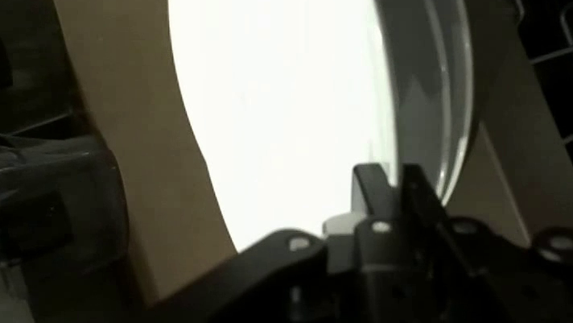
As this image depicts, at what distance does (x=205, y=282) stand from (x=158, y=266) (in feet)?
1.67

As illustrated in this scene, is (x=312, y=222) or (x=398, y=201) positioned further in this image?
(x=312, y=222)

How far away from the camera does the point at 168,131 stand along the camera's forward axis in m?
0.47

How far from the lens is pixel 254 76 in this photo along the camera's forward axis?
0.26m

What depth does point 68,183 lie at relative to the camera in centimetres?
58.9

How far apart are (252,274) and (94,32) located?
19.13 inches

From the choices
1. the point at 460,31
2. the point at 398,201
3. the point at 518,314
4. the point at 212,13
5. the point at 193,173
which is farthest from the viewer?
the point at 193,173

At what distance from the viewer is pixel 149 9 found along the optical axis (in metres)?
0.43

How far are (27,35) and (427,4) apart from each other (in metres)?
0.55

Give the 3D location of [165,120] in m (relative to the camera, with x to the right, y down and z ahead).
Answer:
(-0.096, -0.033, 0.468)

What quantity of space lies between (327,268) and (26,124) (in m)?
0.61

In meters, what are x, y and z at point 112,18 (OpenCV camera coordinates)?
(-0.146, -0.120, 0.494)

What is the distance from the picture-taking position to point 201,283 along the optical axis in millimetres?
108

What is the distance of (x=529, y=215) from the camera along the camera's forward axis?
0.21 meters

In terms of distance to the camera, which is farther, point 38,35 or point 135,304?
point 135,304

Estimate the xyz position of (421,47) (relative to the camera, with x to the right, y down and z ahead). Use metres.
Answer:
(0.040, -0.034, 0.173)

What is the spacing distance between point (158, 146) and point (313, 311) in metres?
0.39

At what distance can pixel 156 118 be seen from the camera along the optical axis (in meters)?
0.48

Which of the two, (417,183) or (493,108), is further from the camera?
(493,108)

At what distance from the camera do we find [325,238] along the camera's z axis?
5.25 inches

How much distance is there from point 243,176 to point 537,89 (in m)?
0.13

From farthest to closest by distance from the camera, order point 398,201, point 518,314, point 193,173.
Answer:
point 193,173 > point 398,201 > point 518,314

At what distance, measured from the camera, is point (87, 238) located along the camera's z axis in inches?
23.96
